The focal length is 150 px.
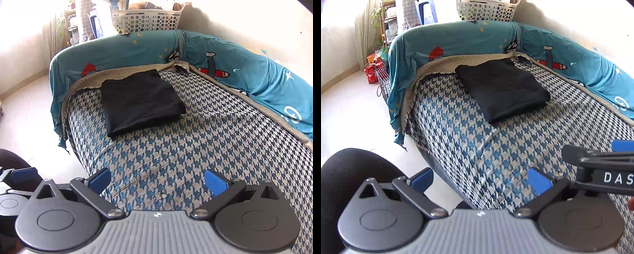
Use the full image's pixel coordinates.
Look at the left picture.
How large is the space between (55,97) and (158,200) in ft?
1.505

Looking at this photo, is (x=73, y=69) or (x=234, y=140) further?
(x=73, y=69)

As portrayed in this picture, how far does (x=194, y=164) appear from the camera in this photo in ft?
0.920

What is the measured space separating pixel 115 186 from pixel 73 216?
0.215 metres

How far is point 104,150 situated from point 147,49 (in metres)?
0.447

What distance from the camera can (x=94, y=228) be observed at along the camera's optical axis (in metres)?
0.045

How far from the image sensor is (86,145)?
0.320 meters

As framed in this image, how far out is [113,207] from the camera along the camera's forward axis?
61 mm

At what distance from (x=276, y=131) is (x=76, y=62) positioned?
0.671 metres

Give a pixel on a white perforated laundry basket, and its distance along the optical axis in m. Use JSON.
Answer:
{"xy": [146, 20], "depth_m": 0.496}

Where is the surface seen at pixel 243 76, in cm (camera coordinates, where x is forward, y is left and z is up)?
(44.7, -32.1, 22.3)

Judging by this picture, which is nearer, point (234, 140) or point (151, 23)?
point (234, 140)

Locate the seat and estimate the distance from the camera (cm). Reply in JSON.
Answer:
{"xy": [195, 148], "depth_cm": 30.6}

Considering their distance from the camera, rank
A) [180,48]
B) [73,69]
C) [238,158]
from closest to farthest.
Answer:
[238,158]
[73,69]
[180,48]

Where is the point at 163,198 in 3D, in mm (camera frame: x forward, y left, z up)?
(233, -10, -105)

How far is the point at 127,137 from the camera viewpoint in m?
0.317

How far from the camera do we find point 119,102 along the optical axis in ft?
1.196

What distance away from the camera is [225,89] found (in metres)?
0.477

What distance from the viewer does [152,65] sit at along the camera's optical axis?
0.553m
